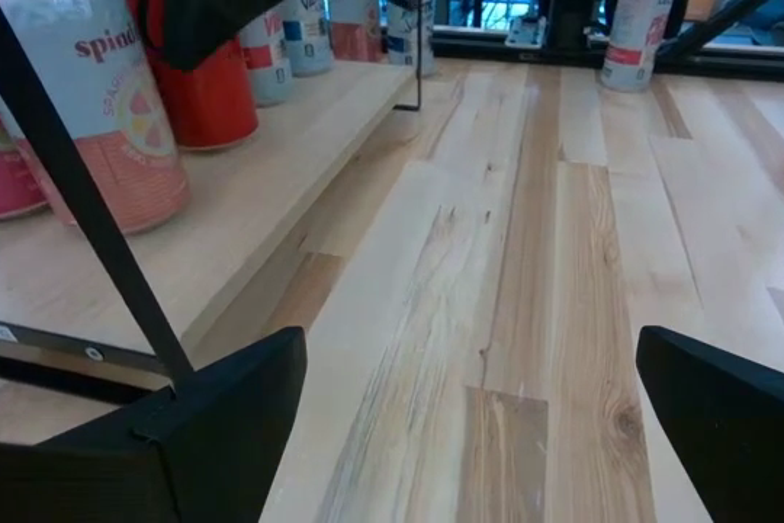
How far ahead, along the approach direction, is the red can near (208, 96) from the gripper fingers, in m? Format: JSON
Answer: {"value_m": 0.234}
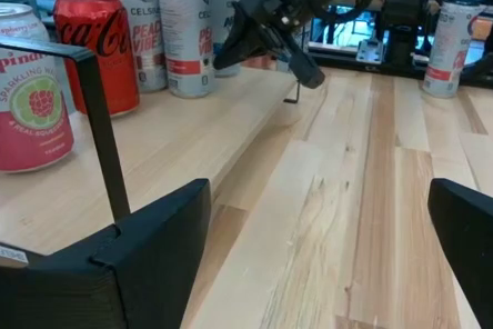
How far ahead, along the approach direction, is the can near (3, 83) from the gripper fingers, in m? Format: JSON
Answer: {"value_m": 0.139}
